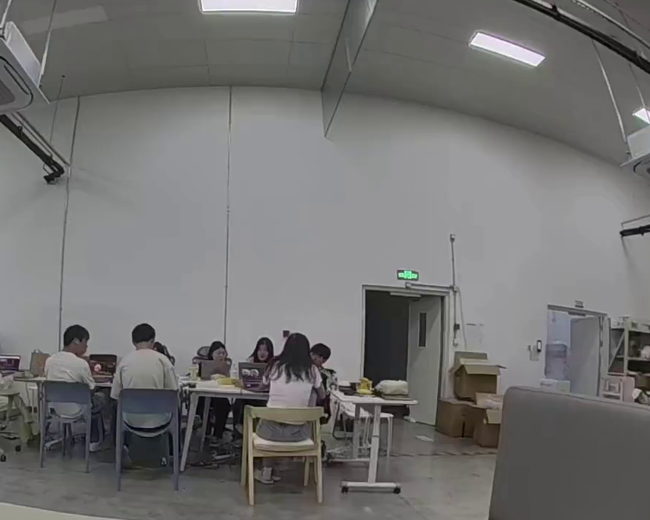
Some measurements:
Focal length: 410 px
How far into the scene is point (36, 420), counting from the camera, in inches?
Approximately 131.7 inches.

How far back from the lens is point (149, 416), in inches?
Approximately 106.1 inches.

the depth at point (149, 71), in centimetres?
Maybe 610.7 centimetres.

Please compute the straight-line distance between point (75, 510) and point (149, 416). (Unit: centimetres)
Straight line: 91.4 centimetres.

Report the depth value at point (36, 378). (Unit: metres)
3.252 metres.

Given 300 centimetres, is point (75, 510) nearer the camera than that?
Yes

